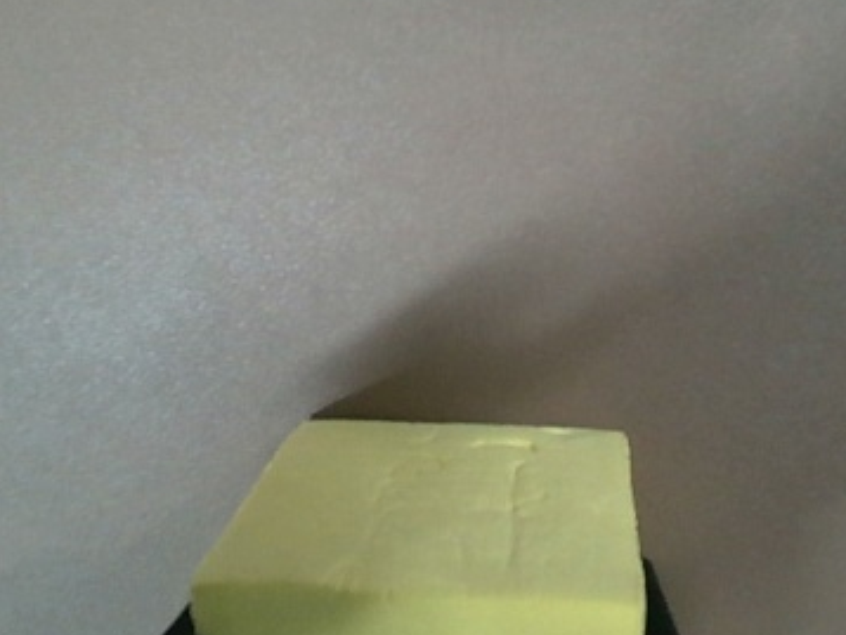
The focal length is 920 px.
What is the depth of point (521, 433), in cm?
16.9
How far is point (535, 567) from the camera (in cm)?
12.7
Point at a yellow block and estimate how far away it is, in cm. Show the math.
Position in the image: (421, 591)
Edge pixels: (199, 630), (641, 630)
Size in pixels = 641 − 199 = 442 px
True size ≈ 6.0 cm
Distance from the camera = focal length × true size / size in pixels = 920 × 6.0 / 442 = 12.5 cm
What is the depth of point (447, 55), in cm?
16.0
